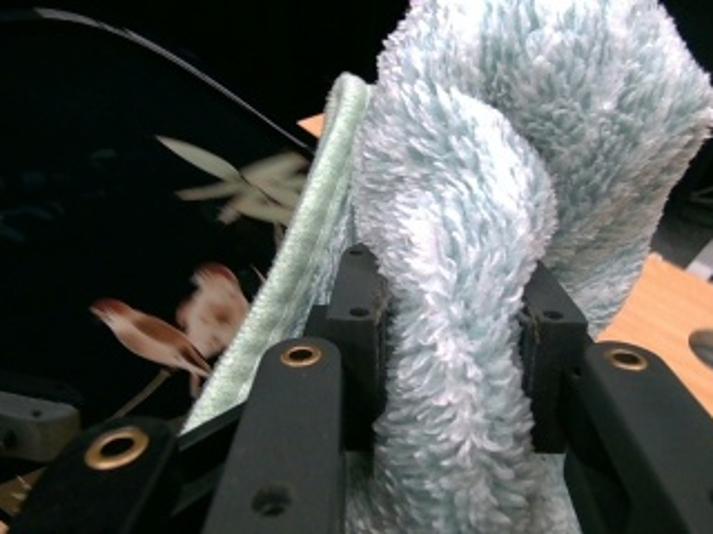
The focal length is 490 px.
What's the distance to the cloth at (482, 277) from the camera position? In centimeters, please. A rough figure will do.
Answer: 8 cm
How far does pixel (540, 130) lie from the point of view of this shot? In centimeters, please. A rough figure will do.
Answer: 8 cm
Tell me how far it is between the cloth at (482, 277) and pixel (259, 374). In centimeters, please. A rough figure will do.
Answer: 4 cm
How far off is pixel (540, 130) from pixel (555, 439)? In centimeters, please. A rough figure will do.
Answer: 5 cm
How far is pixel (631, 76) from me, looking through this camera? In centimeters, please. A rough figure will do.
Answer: 8 cm
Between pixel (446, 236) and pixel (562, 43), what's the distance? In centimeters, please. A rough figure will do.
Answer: 4 cm
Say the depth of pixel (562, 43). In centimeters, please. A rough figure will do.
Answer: 8 cm
